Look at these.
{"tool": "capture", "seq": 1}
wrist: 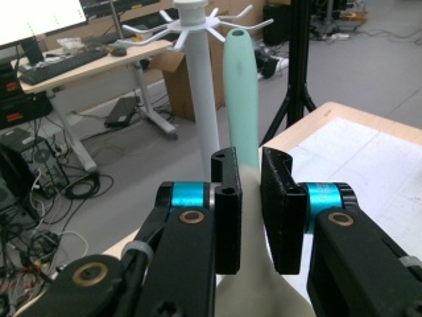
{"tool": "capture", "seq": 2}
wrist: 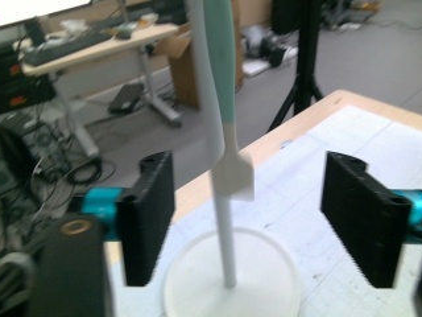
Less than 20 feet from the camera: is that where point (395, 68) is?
Yes
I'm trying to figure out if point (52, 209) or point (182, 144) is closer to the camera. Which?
Point (52, 209)
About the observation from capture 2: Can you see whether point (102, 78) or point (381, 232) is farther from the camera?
Point (102, 78)
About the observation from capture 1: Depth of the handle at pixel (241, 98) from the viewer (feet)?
~0.4 feet
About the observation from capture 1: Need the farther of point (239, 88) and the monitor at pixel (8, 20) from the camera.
The monitor at pixel (8, 20)
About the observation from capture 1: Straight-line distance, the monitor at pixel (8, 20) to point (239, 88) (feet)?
~5.5 feet
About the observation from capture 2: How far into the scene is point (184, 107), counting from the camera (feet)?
~7.1 feet
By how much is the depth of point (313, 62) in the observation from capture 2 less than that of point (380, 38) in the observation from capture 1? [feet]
4.8 feet
